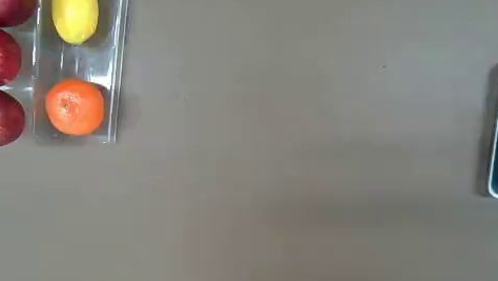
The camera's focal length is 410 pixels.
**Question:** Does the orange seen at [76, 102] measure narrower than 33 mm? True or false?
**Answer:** False

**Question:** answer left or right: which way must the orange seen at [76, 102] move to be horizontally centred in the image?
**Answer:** Right

